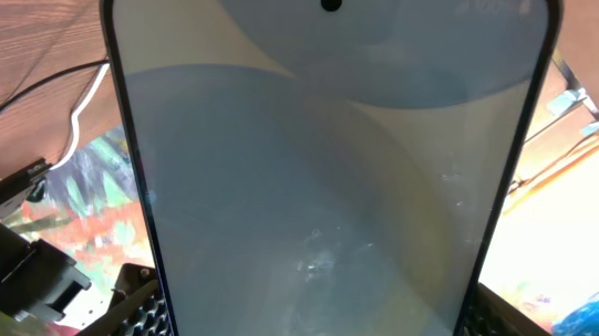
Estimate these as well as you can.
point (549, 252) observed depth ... 1038 mm
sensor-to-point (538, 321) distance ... 1162 mm
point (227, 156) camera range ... 74 mm
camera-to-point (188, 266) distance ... 85 mm
